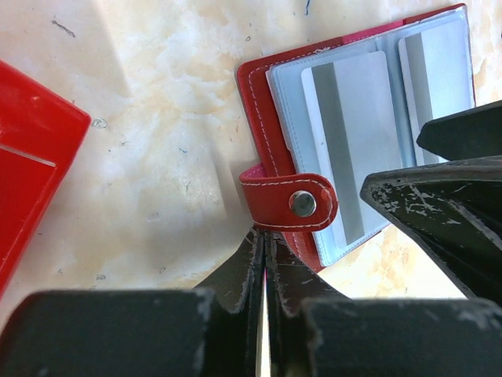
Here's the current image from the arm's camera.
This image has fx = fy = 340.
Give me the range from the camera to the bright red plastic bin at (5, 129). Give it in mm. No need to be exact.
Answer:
about 68 mm
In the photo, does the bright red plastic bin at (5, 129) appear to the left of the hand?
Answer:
yes
